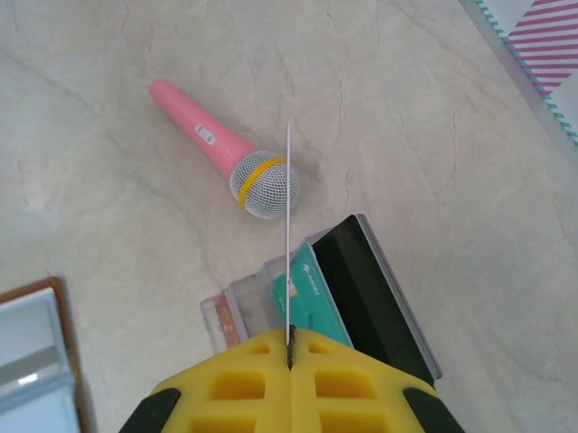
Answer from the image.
The surface at (530, 343) nearer to the lens than the credit card at (312, 293)?
No

The surface at (50, 136) nearer to the lens than the surface at (351, 322)?
No

The surface at (514, 238) nearer to the lens than the surface at (365, 68)?
Yes

The surface at (414, 414) nearer to the lens than the surface at (356, 145)?
Yes

How much distance lies between the credit card at (312, 293) and the surface at (50, 136), point to point, in centimetres?
~29.2 cm

Estimate how far the surface at (365, 68) lies from the surface at (530, 343) in the physical scene. [centimetres]
~29.3 cm

